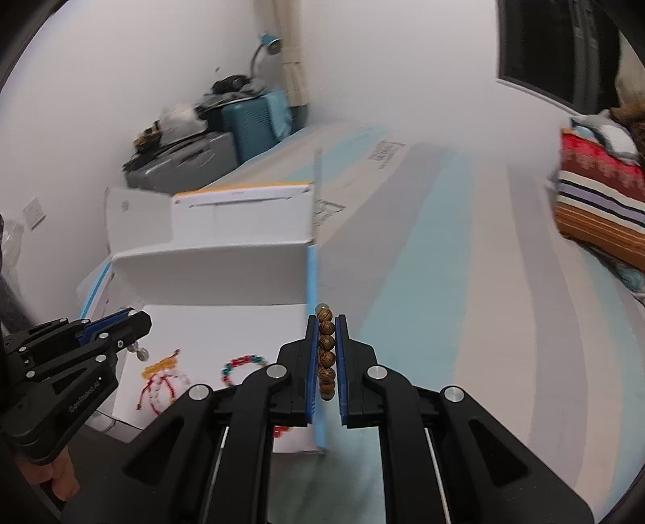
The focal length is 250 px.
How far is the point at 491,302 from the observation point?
374mm

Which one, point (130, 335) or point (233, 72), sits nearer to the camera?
point (130, 335)

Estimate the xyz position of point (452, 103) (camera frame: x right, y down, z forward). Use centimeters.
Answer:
(55.9, -72.3, 85.6)

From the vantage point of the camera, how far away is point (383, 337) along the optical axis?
33.4 cm

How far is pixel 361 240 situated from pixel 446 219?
0.833ft

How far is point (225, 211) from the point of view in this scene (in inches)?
19.93

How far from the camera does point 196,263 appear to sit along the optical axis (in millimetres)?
309

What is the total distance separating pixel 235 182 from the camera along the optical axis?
0.769 meters

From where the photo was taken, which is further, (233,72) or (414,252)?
(233,72)

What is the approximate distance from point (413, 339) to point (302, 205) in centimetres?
34.7

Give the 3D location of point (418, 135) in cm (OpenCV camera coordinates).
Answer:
(42.9, -61.2, 103.0)

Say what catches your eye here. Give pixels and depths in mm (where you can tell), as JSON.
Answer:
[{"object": "pearl", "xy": [142, 354], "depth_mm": 146}, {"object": "striped bed", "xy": [463, 262], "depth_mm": 459}, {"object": "wooden bead bracelet", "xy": [326, 358]}]

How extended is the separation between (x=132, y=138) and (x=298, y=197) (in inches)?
33.31

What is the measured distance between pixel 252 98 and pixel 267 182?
0.555m

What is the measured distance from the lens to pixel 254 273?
0.329 m

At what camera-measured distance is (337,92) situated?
106.5cm

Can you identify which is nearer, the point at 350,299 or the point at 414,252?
the point at 350,299

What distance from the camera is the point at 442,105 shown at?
885 millimetres
